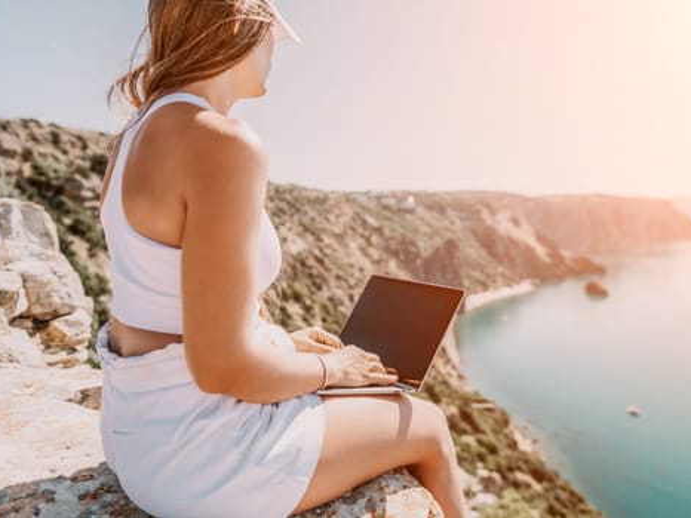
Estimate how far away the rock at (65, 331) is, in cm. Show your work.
Edge pixels: (40, 341), (92, 320)
Physical span ≈ 40.0 cm
Span in pixels = √((92 - 40)² + (341 - 320)²) = 56 px
Focal length ≈ 480 px
Depth = focal length × physical span / span in pixels = 480 × 40.0 / 56 = 342.9 cm
